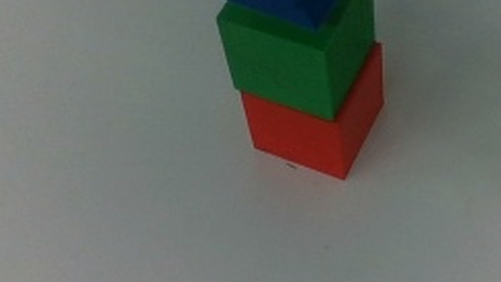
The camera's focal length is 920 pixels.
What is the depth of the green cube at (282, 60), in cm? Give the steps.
Actual size: about 6.6 cm
Opposite edges: (231, 75), (373, 35)
Size in pixels = sqrt((373 - 231)^2 + (75 - 35)^2) = 148 px
Distance = focal length * actual size / size in pixels = 920 * 6.6 / 148 = 41.0 cm
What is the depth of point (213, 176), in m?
0.449
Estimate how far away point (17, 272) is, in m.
0.429
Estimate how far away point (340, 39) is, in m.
0.383
